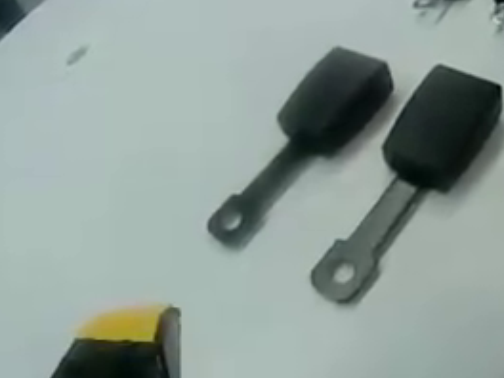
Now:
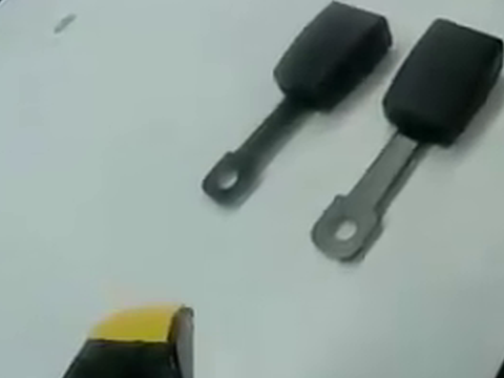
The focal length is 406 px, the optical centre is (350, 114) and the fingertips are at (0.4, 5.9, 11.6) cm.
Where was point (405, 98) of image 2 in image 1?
[404, 144]
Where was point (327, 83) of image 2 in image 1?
[330, 128]
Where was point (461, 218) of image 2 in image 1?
[457, 261]
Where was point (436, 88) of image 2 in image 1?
[434, 135]
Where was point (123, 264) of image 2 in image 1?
[127, 296]
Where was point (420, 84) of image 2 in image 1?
[420, 131]
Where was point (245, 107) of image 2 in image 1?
[250, 150]
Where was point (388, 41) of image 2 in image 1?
[389, 86]
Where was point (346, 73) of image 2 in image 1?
[348, 118]
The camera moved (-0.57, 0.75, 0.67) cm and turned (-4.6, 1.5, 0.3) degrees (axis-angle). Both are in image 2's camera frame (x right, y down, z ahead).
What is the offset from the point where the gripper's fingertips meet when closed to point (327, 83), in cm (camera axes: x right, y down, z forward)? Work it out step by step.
In image 1: (330, 128)
Lens distortion: small
Without the rotation = (330, 128) rotated by (4.6, -1.5, -0.3) degrees = (319, 96)
Disparity in y = 96 - 83 = 13 px
Pixels from centre = 96 - 114 = -18 px
Depth = (focal length * move down - pixels from centre * move ahead) / disparity = (406 * 0.75 - (-18) * 0.67) / 13 = (304.5 - (-12.06)) / 13 = 316.56 / 13 = 24.4 cm
Right of the camera = (x - centre x) * depth / focal length = (327 - 350) * 24.4 / 406 = -1.4 cm
Down from the camera = (y - centre y) * depth / focal length = (83 - 114) * 24.4 / 406 = -1.9 cm
Offset = (right, down, depth) - fingertips = (-1.4, -1.9, 24.4) - (0.4, 5.9, 11.6) = (-1.8, -7.8, 12.8) cm
Would the fingertips close on that exact spot? no
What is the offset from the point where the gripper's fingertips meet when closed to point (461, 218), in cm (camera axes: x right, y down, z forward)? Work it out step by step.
In image 1: (457, 261)
Lens distortion: too large to triangulate
Depth by eye ≈ 19.5 cm
Right of the camera ≈ 5.6 cm
Down from the camera ≈ 5.3 cm
Offset = (right, down, depth) - fingertips = (5.6, 5.3, 19.5) - (0.4, 5.9, 11.6) = (5.2, -0.6, 7.9) cm
Would the fingertips close on that exact spot? no
